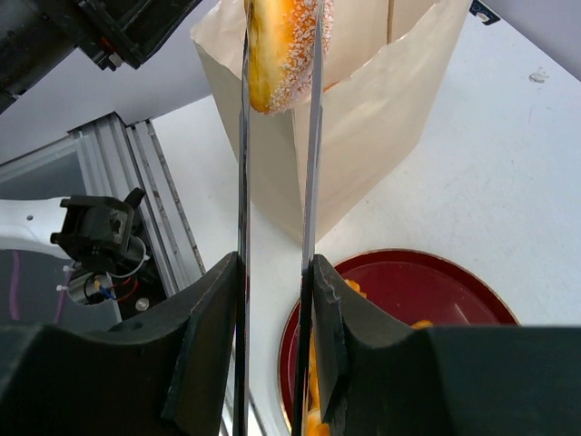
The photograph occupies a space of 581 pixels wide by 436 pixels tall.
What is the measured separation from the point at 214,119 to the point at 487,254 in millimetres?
500

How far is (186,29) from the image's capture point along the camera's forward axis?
23.30 inches

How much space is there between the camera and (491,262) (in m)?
0.485

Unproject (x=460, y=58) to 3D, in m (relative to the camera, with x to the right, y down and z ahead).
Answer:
(0.314, -0.304, 0.650)

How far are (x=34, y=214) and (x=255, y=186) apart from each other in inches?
10.30

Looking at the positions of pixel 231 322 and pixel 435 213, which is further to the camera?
pixel 435 213

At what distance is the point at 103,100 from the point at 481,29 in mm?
722

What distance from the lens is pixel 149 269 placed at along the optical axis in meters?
0.529

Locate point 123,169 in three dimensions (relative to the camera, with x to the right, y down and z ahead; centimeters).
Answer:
(-29.8, -9.6, 62.7)

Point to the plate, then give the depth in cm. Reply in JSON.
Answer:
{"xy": [408, 282], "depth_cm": 48.3}

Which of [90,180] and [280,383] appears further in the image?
[90,180]

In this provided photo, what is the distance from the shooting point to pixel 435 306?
0.466 m

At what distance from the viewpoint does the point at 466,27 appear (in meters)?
0.682

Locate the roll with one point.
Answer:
(281, 54)

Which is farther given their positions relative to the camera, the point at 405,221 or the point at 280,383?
the point at 405,221

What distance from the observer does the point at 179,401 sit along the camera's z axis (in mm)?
66

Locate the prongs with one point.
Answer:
(243, 182)

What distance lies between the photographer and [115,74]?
60.8cm

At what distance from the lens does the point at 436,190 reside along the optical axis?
540 mm

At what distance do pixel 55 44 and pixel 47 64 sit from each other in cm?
1.7
